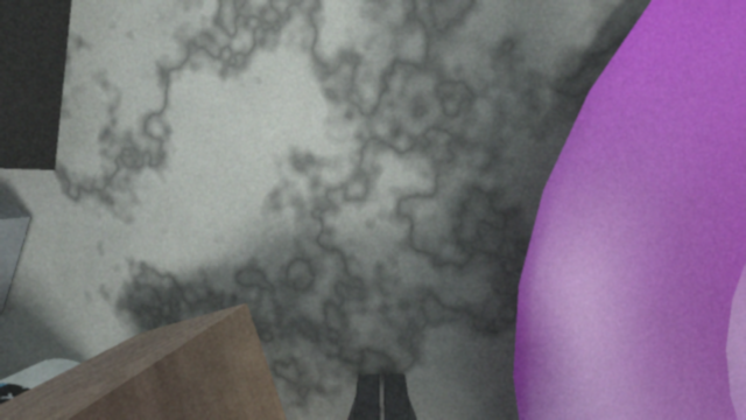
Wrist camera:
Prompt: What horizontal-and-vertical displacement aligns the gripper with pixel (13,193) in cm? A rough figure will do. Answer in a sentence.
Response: 14 centimetres to the left and 5 centimetres up should do it.

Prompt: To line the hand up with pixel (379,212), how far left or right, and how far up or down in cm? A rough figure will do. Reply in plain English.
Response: 0 centimetres to the left and 5 centimetres up to line up with pixel (379,212).

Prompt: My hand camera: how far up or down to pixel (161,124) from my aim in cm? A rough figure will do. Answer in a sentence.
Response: Shift 8 centimetres up to line up.

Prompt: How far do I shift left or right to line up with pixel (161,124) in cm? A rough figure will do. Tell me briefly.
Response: Roughly 7 centimetres to the left.

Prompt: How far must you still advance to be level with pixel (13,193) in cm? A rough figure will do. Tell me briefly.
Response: 3 centimetres more.

